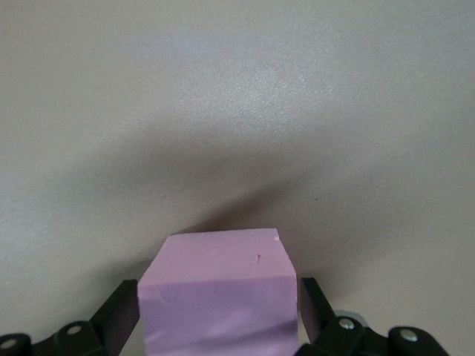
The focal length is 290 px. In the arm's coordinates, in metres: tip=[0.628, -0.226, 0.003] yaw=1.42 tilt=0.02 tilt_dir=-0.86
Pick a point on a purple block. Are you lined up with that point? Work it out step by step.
Purple block: at (218, 291)
Spot straight below the gripper: (220, 283)
Error right in the image: about 0.002 m
Error up in the image: about 0.020 m (as if seen from straight overhead; perspective puts the point's pixel below the landing spot)
Image right, in the arm's axes = (cos(yaw), sin(yaw)) = (cos(1.42), sin(1.42)) = (0.150, 0.989)
Image up, in the arm's axes = (-sin(yaw), cos(yaw)) = (-0.989, 0.150)
Move = error right * image right + error up * image up = 0.002 * (0.150, 0.989) + 0.020 * (-0.989, 0.150) = (-0.019, 0.005) m
Target = tip + move = (0.628, -0.226) + (-0.019, 0.005) = (0.609, -0.221) m
Length of the move = sqrt((-0.019)^2 + 0.005^2) = 0.01965 m
Lined up (within 0.02 m)? 0.01965 < 0.02, so yes
